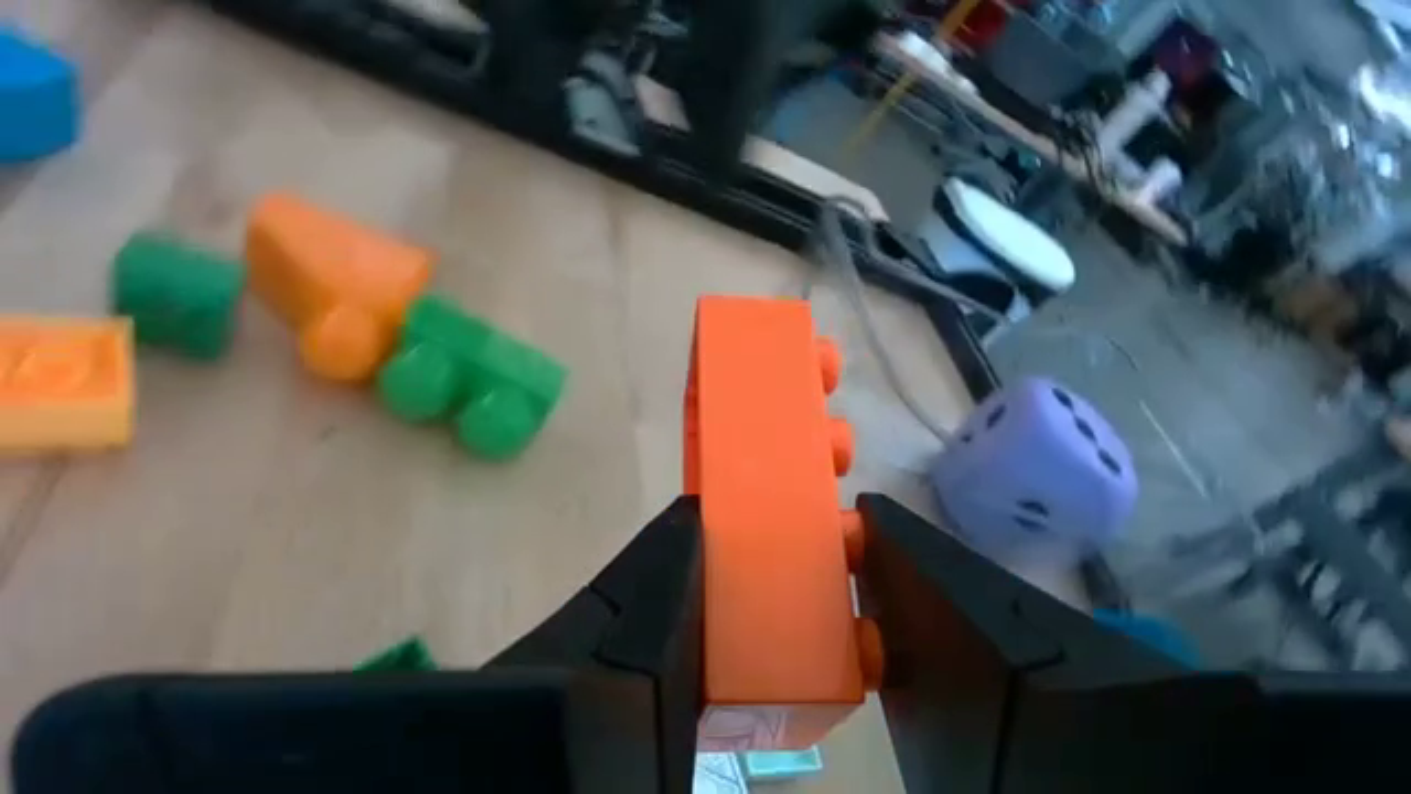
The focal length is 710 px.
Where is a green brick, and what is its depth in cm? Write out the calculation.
Position in the image: (179, 283)
Edges: (159, 348), (189, 246)
Span in the image = √((189 - 159)² + (348 - 246)²) = 106 px
Actual span ≈ 3.5 cm
Depth = focal length · actual span / span in the image = 710 · 3.5 / 106 = 23.4 cm
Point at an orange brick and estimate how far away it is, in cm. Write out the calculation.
Position in the image: (67, 356)
Edges: (67, 320), (67, 448)
Span in the image = 448 - 320 = 128 px
Actual span ≈ 3.6 cm
Depth = focal length · actual span / span in the image = 710 · 3.6 / 128 = 20.0 cm
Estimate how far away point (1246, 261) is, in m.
3.809
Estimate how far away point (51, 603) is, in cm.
17.8
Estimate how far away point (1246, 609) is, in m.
2.590
